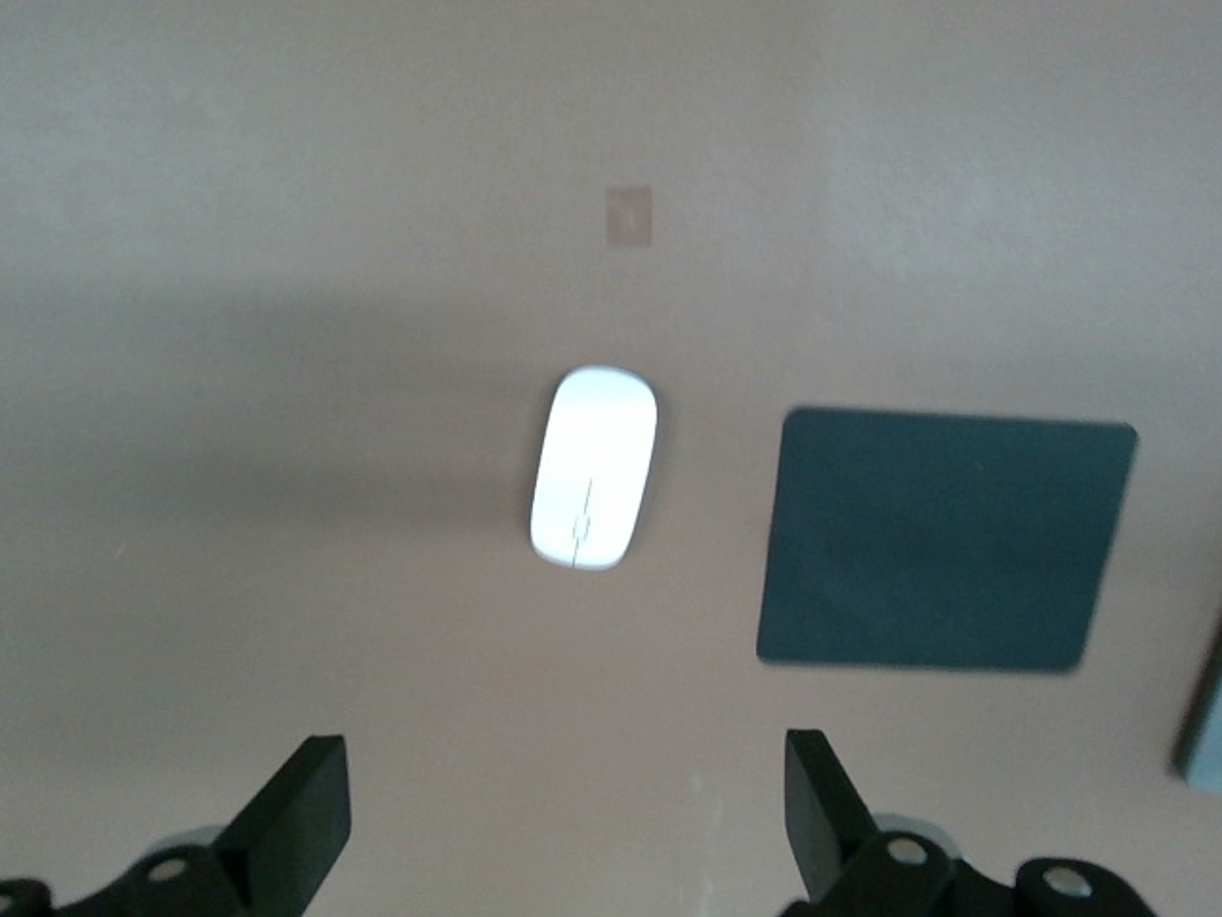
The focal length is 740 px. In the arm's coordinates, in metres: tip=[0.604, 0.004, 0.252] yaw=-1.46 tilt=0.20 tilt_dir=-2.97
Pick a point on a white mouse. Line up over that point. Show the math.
White mouse: pixel (604, 409)
Going straight down, the gripper lands at: (591, 450)
Error right in the image ≈ 0.007 m
Error up in the image ≈ 0.021 m
Image right, in the arm's axes = (cos(yaw), sin(yaw)) = (cos(-1.46), sin(-1.46)) = (0.111, -0.994)
Image up, in the arm's axes = (-sin(yaw), cos(yaw)) = (0.994, 0.111)
Move = error right · image right + error up · image up = 0.007 · (0.111, -0.994) + 0.021 · (0.994, 0.111) = (0.022, -0.005) m
New position = tip + move = (0.604, 0.004) + (0.022, -0.005) = (0.626, -0.001) m
Distance to move = √(0.022² + (-0.005)²) = 0.023 m
Lined up before the move (within 0.02 m)? 0.023 ≥ 0.02, so no
